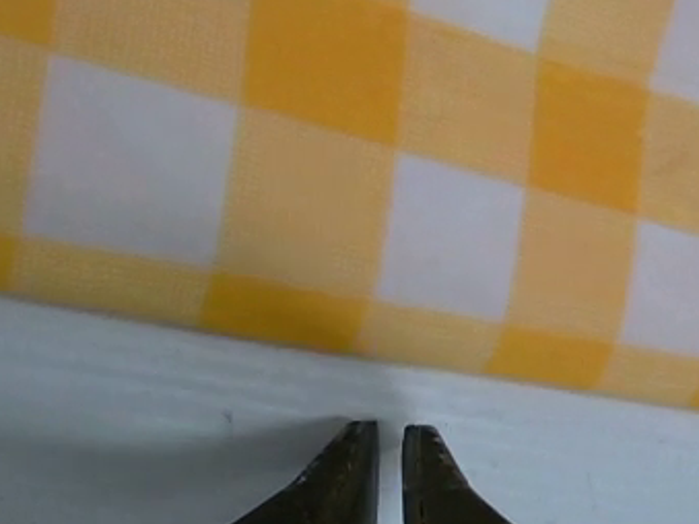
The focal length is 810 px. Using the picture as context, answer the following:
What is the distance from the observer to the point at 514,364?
5.74 inches

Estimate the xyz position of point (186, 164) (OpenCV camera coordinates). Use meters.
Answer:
(-0.022, -0.013, 0.115)

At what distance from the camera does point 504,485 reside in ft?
0.527

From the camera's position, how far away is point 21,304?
0.127 metres

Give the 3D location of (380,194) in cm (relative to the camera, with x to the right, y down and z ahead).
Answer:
(0.5, -1.0, 12.7)

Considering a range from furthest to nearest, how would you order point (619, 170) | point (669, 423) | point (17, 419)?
point (669, 423) > point (619, 170) > point (17, 419)

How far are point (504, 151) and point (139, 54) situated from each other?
2.35 inches

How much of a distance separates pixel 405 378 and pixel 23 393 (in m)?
0.065

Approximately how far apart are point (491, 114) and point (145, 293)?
0.209ft

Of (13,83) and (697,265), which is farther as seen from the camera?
(697,265)

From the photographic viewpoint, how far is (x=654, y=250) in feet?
0.491

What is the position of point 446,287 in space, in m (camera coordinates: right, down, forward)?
(0.016, 0.004, 0.133)

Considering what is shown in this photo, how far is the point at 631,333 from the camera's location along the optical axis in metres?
0.148

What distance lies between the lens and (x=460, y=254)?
0.435 ft

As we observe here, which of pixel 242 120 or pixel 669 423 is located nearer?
pixel 242 120

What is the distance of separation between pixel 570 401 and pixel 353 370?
5.0cm

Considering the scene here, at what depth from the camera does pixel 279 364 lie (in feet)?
0.465

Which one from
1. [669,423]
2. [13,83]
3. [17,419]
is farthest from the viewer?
[669,423]

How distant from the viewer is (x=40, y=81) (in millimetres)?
108

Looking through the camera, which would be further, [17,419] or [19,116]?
[17,419]

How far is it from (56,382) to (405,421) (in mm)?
61

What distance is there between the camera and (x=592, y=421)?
0.168 meters

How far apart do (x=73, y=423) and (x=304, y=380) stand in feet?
0.126
